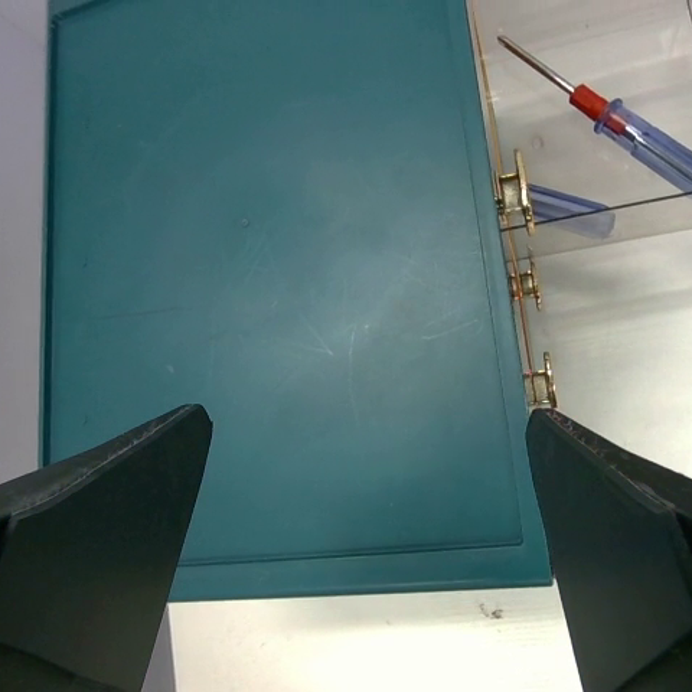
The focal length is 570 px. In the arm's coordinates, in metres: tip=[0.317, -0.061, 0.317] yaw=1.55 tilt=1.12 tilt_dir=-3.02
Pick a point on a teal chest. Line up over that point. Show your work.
Teal chest: pixel (265, 289)
Going straight down, the gripper lands at: (425, 437)
Offset right in the picture ≈ -0.072 m
Offset up in the picture ≈ 0.067 m
Picture right, in the arm's axes = (cos(yaw), sin(yaw)) = (cos(1.55), sin(1.55)) = (0.021, 1.000)
Picture up, in the arm's axes = (-sin(yaw), cos(yaw)) = (-1.000, 0.021)
Move = offset right * picture right + offset up * picture up = -0.072 * (0.021, 1.000) + 0.067 * (-1.000, 0.021) = (-0.069, -0.071) m
Target = tip + move = (0.317, -0.061) + (-0.069, -0.071) = (0.248, -0.132) m
Length of the move = sqrt((-0.069)^2 + (-0.071)^2) = 0.099 m
Lined up before moving (within 0.02 m)? 0.099 >= 0.02, so no
